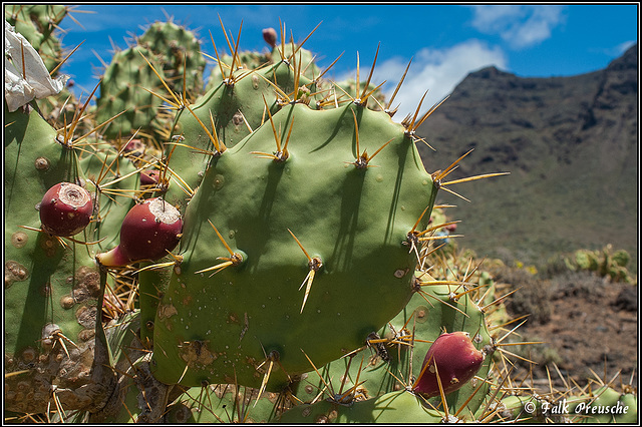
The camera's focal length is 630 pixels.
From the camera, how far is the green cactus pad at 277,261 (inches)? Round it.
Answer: approx. 18 in
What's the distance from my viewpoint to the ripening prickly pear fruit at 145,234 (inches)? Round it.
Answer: approx. 18 in
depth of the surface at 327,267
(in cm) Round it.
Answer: approx. 44 cm
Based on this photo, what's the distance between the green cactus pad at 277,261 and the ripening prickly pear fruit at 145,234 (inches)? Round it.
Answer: approx. 4 in
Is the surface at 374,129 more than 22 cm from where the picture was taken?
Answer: yes
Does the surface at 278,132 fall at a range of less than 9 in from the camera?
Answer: no
